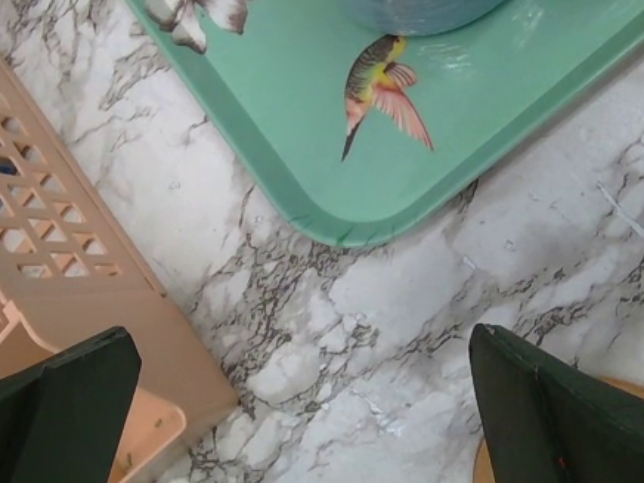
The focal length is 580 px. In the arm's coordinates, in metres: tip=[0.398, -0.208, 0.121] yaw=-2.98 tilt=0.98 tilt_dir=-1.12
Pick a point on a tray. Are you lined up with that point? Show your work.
Tray: at (296, 111)
Where the gripper would land if it went straight down: (406, 320)
Error right in the picture ≈ -0.048 m
Error up in the picture ≈ 0.093 m
Picture right, in the arm's axes = (cos(yaw), sin(yaw)) = (cos(-2.98), sin(-2.98)) = (-0.987, -0.161)
Picture up, in the arm's axes = (-sin(yaw), cos(yaw)) = (0.161, -0.987)
Move = error right × picture right + error up × picture up = -0.048 × (-0.987, -0.161) + 0.093 × (0.161, -0.987) = (0.062, -0.084) m
Goal = tip + move = (0.398, -0.208) + (0.062, -0.084) = (0.460, -0.292) m
Distance to move = √(0.062² + (-0.084)²) = 0.104 m
Lined up (within 0.02 m)? 0.104 ≥ 0.02, so no
